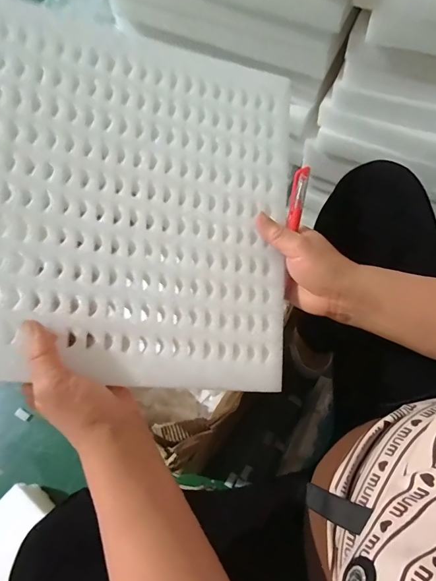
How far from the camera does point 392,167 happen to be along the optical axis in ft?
1.605

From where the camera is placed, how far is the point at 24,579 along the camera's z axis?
0.327m

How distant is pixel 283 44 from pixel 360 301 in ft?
1.240

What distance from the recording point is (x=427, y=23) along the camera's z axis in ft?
1.416

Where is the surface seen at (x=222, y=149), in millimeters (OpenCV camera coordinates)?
(9, -137, 410)

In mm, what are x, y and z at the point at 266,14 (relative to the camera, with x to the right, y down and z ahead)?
(66, -329, 512)

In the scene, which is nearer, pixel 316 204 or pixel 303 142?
pixel 303 142

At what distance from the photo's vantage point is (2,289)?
0.659 ft

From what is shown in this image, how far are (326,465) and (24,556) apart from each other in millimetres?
322

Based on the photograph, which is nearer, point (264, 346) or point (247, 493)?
point (264, 346)

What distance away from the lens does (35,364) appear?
0.292 metres

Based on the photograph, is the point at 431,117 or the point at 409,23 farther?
the point at 431,117

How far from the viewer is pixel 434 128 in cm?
51.4

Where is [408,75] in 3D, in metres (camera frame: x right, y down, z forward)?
(0.239, -0.254, 0.485)

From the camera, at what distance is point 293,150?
659 millimetres

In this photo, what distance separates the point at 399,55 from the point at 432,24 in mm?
44

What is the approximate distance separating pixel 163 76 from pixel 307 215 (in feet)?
1.432

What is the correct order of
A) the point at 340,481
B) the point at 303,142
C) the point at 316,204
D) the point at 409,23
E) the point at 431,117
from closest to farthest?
the point at 340,481
the point at 409,23
the point at 431,117
the point at 303,142
the point at 316,204

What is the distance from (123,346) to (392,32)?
0.459 m

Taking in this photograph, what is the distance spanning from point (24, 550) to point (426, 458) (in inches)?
15.03

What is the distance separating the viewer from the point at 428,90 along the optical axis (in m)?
0.489

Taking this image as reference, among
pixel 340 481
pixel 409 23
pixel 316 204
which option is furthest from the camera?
pixel 316 204

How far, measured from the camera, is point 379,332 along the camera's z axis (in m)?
0.371
